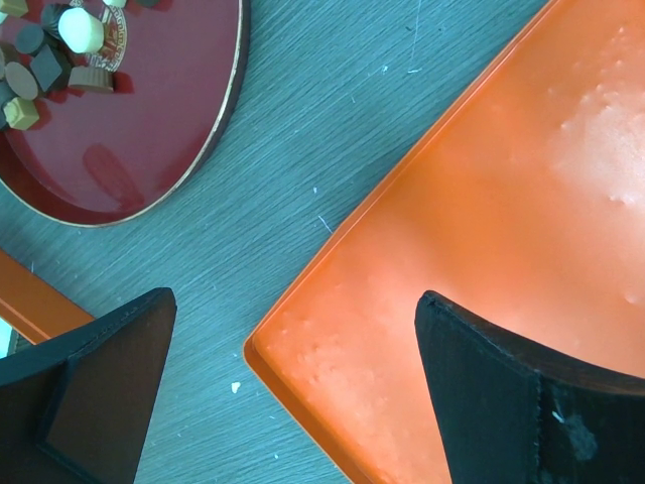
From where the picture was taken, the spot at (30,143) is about thirty-eight centimetres away.
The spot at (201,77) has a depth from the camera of thirty-one centimetres.
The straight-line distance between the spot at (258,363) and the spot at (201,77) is twenty-one centimetres.
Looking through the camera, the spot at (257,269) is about thirty-two centimetres away.
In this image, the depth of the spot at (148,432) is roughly thirty-nine centimetres.
